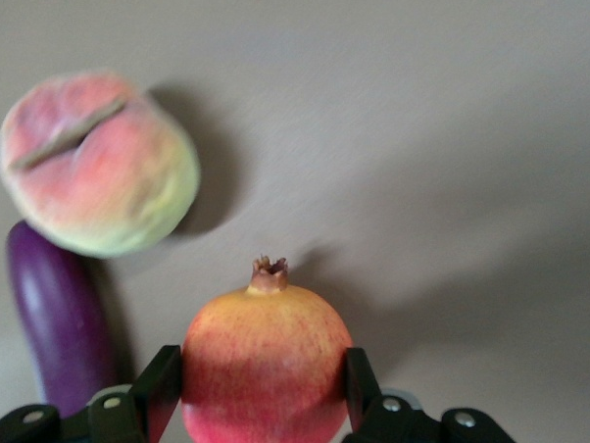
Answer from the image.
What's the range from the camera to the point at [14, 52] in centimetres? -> Estimated at 22.4 cm.
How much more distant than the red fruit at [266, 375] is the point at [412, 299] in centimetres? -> It's 6.1 cm farther away.
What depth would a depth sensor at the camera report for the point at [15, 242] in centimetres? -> It's about 20.1 cm away.
